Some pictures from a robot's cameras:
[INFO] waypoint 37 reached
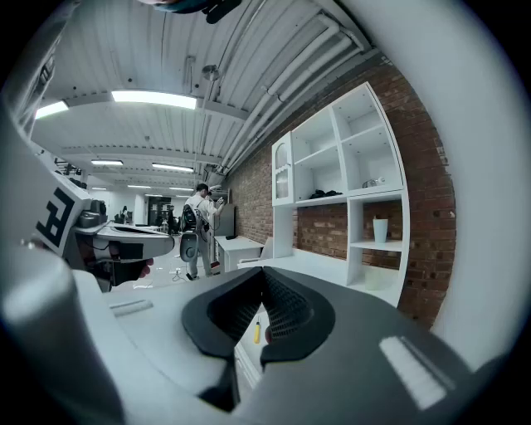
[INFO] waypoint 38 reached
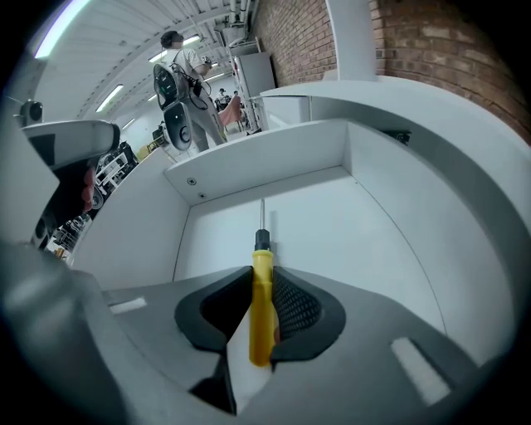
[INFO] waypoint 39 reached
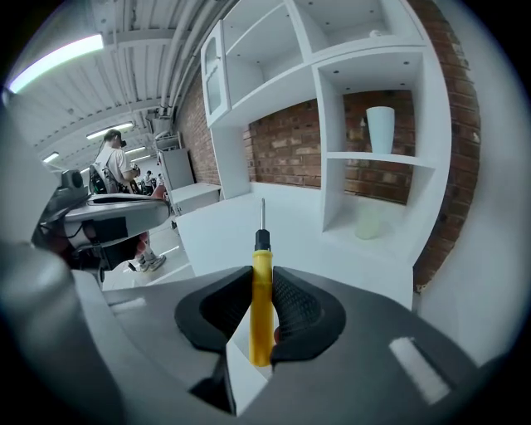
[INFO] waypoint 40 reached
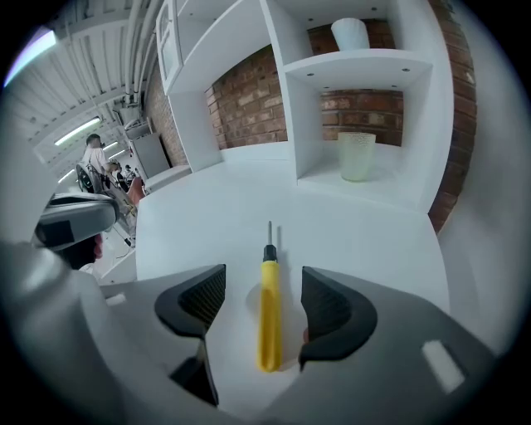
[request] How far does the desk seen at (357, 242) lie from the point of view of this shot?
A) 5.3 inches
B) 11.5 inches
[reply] A
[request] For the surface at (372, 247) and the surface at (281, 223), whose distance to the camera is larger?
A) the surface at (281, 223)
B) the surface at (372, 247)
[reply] A
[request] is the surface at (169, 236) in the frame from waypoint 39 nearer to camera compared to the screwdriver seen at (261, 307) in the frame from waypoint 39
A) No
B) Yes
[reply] A
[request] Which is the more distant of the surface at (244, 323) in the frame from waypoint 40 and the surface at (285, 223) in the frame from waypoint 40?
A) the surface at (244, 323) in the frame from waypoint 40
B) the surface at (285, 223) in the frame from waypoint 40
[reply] B
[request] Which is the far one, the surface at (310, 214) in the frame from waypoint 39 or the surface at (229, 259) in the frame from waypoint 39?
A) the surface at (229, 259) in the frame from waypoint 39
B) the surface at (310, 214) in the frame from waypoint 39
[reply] B
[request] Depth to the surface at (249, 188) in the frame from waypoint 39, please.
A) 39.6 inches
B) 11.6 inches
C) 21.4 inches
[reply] A
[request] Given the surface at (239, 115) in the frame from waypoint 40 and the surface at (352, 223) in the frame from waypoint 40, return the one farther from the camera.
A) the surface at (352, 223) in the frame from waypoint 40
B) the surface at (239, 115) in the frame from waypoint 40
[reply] B
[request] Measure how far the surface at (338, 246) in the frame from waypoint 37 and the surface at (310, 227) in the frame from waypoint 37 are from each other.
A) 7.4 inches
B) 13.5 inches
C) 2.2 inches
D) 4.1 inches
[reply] B
